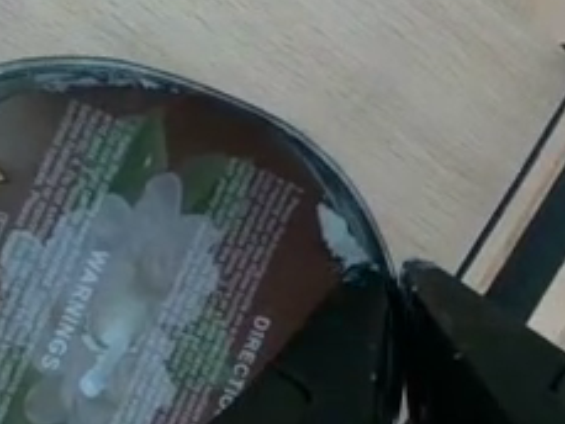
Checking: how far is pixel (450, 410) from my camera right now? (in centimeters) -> 8.1
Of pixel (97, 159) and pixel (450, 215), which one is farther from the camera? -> pixel (450, 215)
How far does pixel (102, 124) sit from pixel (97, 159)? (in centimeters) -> 0.5
